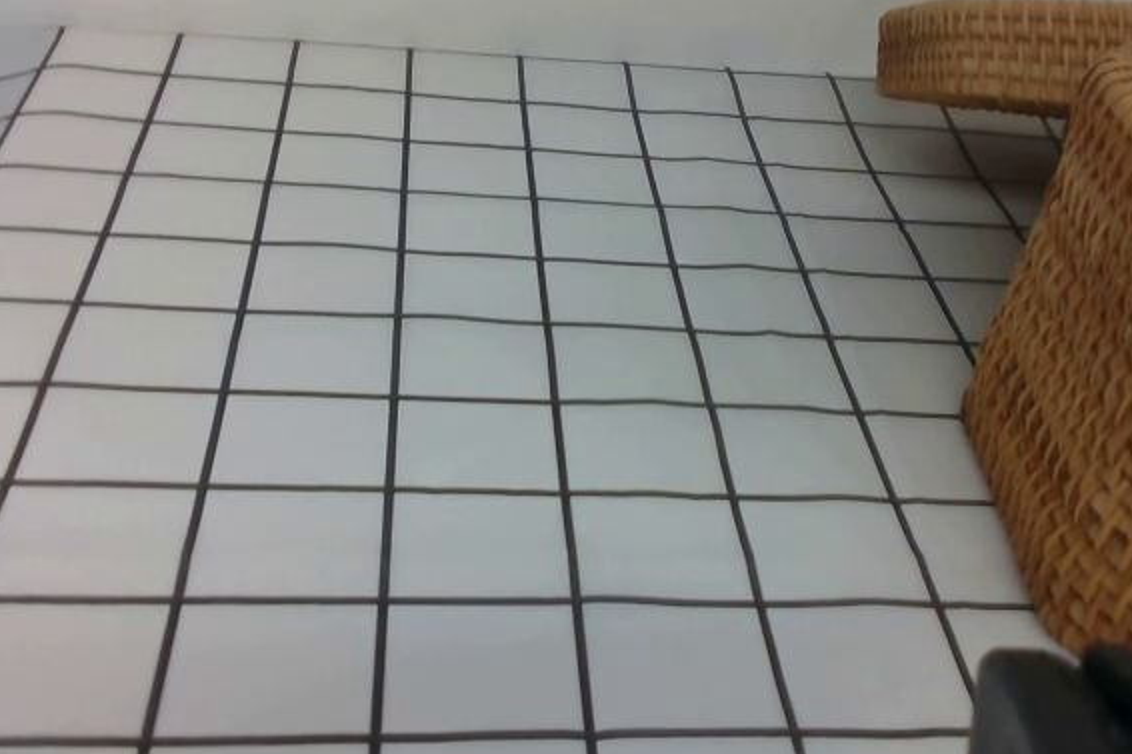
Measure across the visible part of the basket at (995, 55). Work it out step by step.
Actual span ≈ 4.6 cm
Edges: (1030, 112), (1033, 0)
Span in the image = √((1033 − 1030)² + (112 − 0)²) = 112 px
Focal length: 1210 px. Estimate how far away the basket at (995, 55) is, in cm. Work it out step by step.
Depth = focal length × actual span ÷ span in the image = 1210 × 4.6 ÷ 112 = 49.7 cm
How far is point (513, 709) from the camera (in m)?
0.352
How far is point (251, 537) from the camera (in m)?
0.390
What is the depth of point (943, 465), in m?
0.470
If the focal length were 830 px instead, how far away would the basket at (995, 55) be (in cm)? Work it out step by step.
Depth = focal length × actual span ÷ span in the image = 830 × 4.6 ÷ 112 = 34.1 cm
